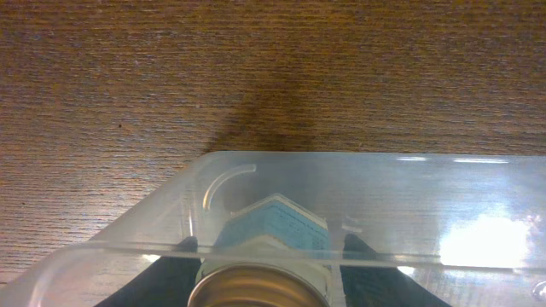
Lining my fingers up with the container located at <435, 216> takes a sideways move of 6.6cm right.
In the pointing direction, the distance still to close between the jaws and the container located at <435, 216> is 1.8cm.
